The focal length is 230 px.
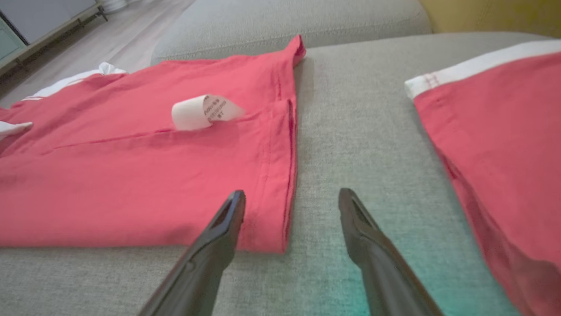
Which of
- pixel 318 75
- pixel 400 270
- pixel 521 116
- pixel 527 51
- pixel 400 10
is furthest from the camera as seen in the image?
pixel 400 10

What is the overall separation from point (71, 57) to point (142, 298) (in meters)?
2.475

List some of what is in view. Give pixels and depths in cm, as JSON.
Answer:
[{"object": "garment", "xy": [128, 178], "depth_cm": 15.4}, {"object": "white care label", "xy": [206, 111], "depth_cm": 15.7}]

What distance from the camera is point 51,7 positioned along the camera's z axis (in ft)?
6.211

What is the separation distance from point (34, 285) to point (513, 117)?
0.268 metres

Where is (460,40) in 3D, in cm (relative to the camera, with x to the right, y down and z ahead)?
(18.6, -12.1, 23.8)

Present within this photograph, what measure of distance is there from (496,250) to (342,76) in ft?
0.544

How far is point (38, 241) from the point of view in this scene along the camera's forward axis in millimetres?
134

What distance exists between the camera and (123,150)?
0.176 meters

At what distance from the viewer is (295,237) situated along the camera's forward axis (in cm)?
11.2

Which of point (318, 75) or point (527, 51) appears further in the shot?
point (318, 75)

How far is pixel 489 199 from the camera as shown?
0.283 ft

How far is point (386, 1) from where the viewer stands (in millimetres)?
408

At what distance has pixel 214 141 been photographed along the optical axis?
6.41 inches

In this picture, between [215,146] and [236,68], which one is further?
[236,68]

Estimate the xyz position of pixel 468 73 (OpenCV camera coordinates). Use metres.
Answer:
(0.115, -0.052, 0.139)

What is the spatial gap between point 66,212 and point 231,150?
0.108 meters

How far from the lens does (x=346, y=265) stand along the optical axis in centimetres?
9.9
